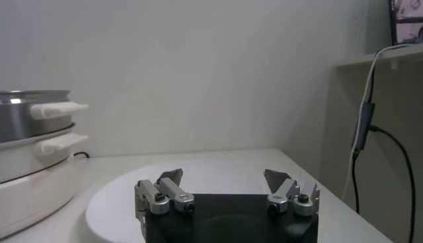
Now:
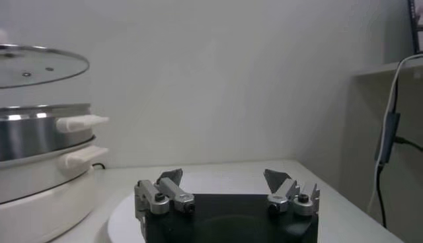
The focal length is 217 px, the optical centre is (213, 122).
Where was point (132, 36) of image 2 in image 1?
[114, 22]
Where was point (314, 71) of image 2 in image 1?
[297, 61]
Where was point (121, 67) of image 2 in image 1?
[103, 53]
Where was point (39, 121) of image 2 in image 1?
[13, 107]
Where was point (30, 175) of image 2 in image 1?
[3, 162]
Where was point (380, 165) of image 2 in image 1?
[355, 152]
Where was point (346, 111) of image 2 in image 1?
[326, 101]
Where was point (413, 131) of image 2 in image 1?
[387, 120]
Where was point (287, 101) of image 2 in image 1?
[270, 90]
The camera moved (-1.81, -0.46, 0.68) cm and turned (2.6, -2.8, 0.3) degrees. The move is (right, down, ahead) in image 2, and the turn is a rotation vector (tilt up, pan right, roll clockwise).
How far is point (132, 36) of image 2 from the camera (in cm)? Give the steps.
Match in image 1: (114, 22)
Lens distortion: small
With the camera's turn undone = (114, 22) rotated by (-2.6, 2.8, -0.3) degrees = (128, 36)
Parallax in x = 128 - 132 = -4 px, too small to triangulate
Estimated depth ≈ 67.5 cm
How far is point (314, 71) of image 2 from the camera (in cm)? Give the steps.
Match in image 1: (297, 61)
Lens distortion: small
With the camera's turn undone = (297, 61) rotated by (-2.6, 2.8, -0.3) degrees = (308, 70)
Parallax in x = 308 - 314 = -6 px, too small to triangulate
Estimated depth ≈ 70.2 cm
